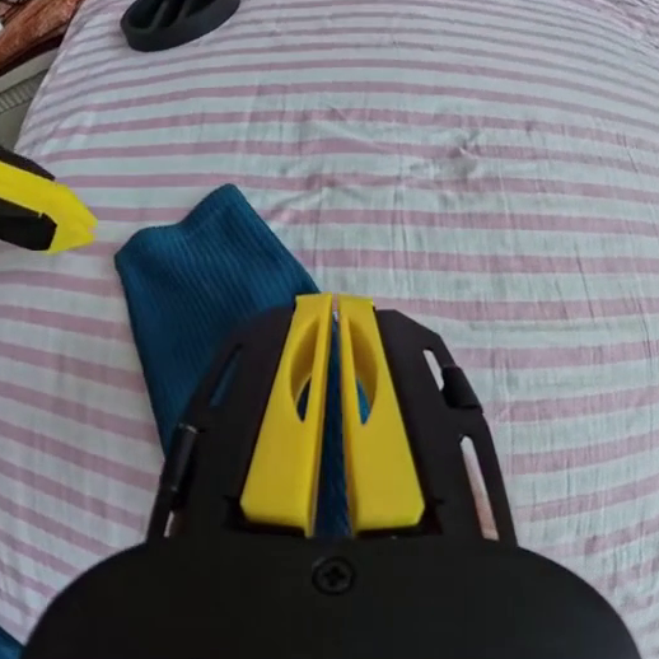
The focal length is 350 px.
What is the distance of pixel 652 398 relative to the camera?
0.212 m

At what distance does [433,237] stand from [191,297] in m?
0.190

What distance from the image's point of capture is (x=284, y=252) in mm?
258

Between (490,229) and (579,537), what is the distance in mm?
248

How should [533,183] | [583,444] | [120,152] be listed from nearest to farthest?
1. [583,444]
2. [533,183]
3. [120,152]

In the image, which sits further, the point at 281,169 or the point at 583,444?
the point at 281,169

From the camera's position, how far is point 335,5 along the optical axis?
0.332 meters

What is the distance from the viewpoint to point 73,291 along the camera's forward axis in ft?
0.899

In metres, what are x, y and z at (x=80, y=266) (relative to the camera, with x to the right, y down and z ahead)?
(-0.231, -0.054, 0.279)

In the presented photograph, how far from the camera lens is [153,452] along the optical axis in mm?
241

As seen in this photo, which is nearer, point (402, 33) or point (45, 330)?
point (45, 330)

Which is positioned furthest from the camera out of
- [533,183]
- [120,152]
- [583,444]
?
[120,152]

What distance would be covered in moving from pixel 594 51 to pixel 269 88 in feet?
1.427

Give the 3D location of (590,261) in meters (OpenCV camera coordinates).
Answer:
(0.215, -0.052, 0.240)

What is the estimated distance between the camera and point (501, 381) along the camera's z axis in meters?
0.230

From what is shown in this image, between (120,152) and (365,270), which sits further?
(120,152)

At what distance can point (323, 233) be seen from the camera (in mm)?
265

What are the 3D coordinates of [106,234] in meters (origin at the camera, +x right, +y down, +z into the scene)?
(-0.208, -0.084, 0.285)

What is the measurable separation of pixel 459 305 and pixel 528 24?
41.8 cm

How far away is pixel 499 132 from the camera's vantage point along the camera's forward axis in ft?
0.894

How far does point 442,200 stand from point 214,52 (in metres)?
0.328

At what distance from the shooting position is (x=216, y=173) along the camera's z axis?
0.289 meters

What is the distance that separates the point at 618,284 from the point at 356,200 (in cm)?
23.2
